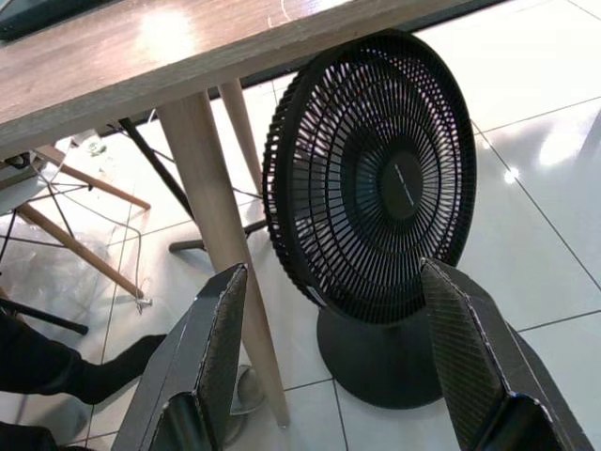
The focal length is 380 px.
**How far into the scene is the pale desk leg at (221,244), counting from the camera in centimetres?**
38.9 centimeters

**Guess how far pixel (402,172) is from the lens. (Unit: centimetres)**
41.3 centimeters

**Depth reading at pixel (170,73) in centimetres?**
20.0 centimeters

**Pixel (200,395): more than 3.7 centimeters from the lens or not? Yes or no?**
Yes

**Depth-wise, which is further back, pixel (439,257) or pixel (153,393)?**
Pixel (439,257)

